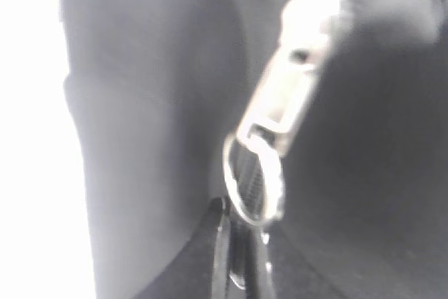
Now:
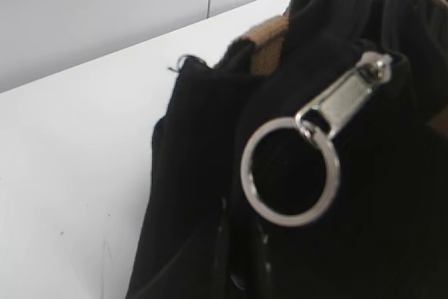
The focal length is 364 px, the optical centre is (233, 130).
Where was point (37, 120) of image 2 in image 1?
out of view
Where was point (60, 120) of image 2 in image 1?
out of view
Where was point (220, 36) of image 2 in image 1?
out of view
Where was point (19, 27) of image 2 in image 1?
out of view
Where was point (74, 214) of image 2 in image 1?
out of view
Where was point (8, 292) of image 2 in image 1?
out of view
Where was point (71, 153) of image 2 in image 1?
out of view
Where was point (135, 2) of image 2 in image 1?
out of view
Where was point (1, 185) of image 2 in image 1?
out of view
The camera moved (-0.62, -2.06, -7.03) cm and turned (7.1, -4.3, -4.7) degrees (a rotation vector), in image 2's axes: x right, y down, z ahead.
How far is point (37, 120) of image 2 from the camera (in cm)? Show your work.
Match in image 1: out of view, so can't triangulate
Depth ≈ 32.9 cm
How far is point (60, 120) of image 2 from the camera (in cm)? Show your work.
Match in image 1: out of view, so can't triangulate
Depth ≈ 33.5 cm
